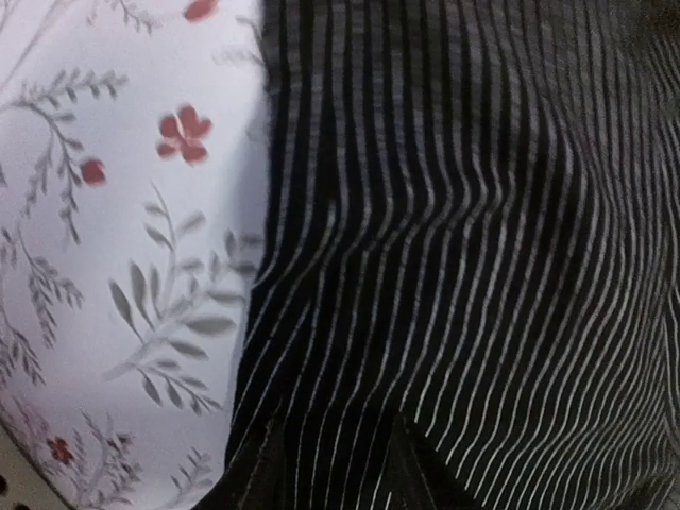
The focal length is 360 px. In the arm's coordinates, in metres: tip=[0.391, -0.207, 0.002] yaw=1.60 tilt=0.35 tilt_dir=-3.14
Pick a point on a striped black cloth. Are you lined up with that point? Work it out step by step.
Striped black cloth: pixel (469, 282)
Where the gripper would land: (338, 432)
Error right in the image ≈ 0.034 m
Error up in the image ≈ 0.043 m
Image right, in the arm's axes = (cos(yaw), sin(yaw)) = (cos(1.60), sin(1.60)) = (-0.029, 1.000)
Image up, in the arm's axes = (-sin(yaw), cos(yaw)) = (-1.000, -0.029)
Move = error right · image right + error up · image up = 0.034 · (-0.029, 1.000) + 0.043 · (-1.000, -0.029) = (-0.044, 0.033) m
Target = tip + move = (0.391, -0.207) + (-0.044, 0.033) = (0.347, -0.174) m
Distance to move = √((-0.044)² + 0.033²) = 0.055 m
Lined up (within 0.02 m)? 0.055 ≥ 0.02, so no
